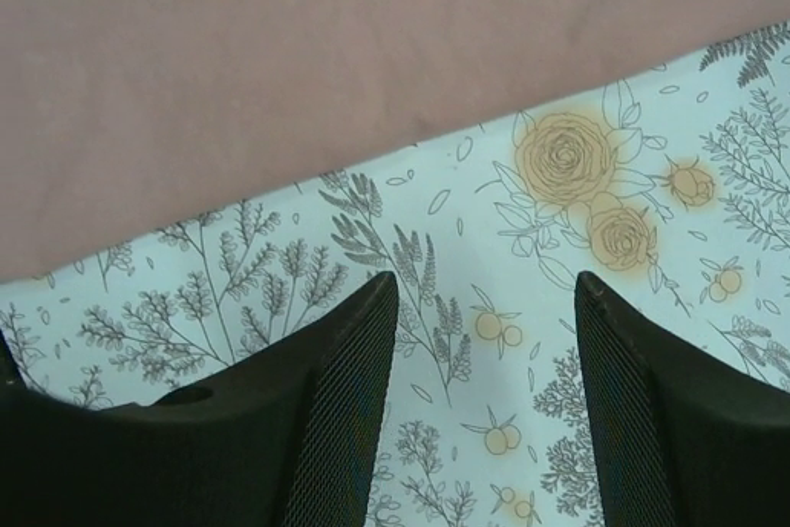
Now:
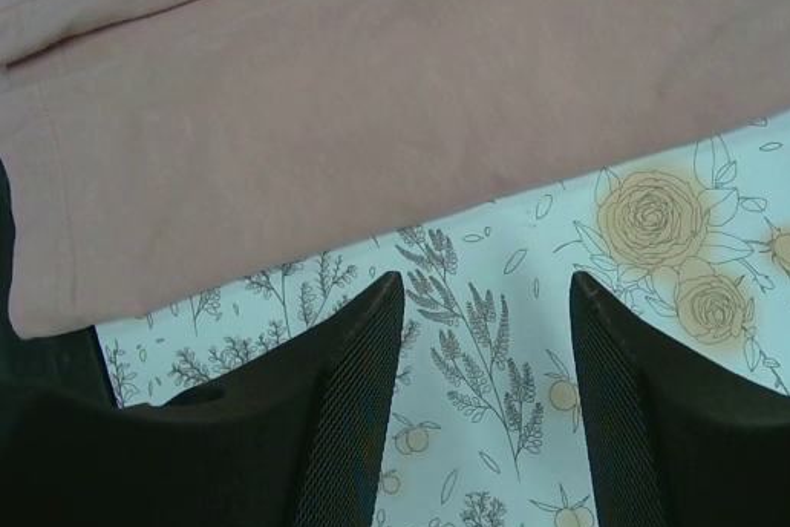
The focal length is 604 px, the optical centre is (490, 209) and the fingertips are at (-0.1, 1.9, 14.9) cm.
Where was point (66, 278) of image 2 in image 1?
out of view
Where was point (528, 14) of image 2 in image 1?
out of view
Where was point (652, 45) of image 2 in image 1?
out of view
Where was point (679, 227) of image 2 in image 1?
[590, 165]
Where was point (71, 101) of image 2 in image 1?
out of view
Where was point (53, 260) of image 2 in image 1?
out of view
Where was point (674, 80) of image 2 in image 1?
[584, 26]
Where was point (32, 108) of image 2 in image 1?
out of view
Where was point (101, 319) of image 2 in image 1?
out of view
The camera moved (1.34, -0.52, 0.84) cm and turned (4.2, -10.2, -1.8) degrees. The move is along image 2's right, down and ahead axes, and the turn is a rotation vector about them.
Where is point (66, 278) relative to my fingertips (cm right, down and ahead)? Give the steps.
Same point in image 1: out of view, so can't triangulate
Depth ≈ 24.8 cm
Right of the camera ≈ -17.7 cm
Down from the camera ≈ 2.9 cm
From the fingertips = (right, down, depth) - fingertips = (-17.7, 2.9, 24.8) - (-0.1, 1.9, 14.9) = (-17.6, 1.0, 9.9) cm
Between the fingers? no
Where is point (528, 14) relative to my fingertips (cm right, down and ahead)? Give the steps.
Same point in image 1: out of view, so can't triangulate
Depth ≈ 25.0 cm
Right of the camera = (x - centre x) · depth / focal length = (528 - 490) · 25.0 / 604 = 1.6 cm
Down from the camera = (y - centre y) · depth / focal length = (14 - 209) · 25.0 / 604 = -8.1 cm
From the fingertips = (right, down, depth) - fingertips = (1.6, -8.1, 25.0) - (-0.1, 1.9, 14.9) = (1.7, -10.0, 10.1) cm
Between the fingers? no
